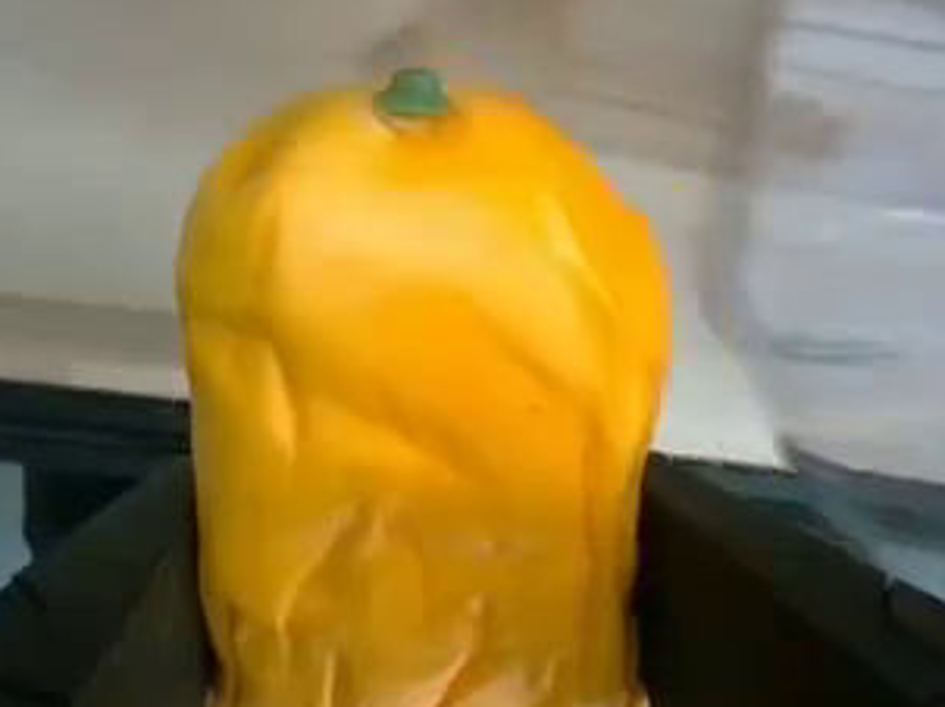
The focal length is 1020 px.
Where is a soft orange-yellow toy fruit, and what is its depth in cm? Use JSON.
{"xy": [417, 401], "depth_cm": 8.2}
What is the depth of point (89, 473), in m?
0.213
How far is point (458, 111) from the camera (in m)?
0.083
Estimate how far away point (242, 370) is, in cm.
8.3
